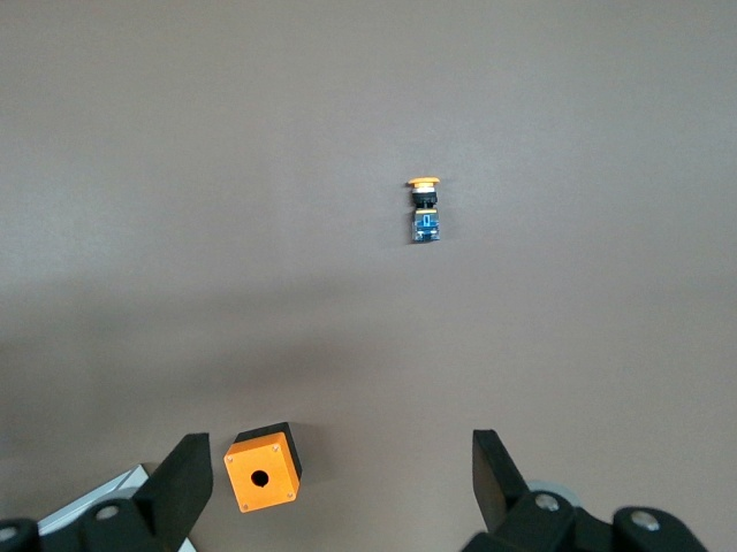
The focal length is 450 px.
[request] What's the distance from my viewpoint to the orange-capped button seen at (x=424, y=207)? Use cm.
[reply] 54.3 cm
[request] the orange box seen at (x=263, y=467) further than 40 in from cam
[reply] no
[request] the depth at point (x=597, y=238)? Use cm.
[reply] 57.6 cm
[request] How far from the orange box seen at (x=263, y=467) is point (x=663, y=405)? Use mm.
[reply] 539 mm
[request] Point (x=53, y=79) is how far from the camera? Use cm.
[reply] 55.1 cm
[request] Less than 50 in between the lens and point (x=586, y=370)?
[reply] yes
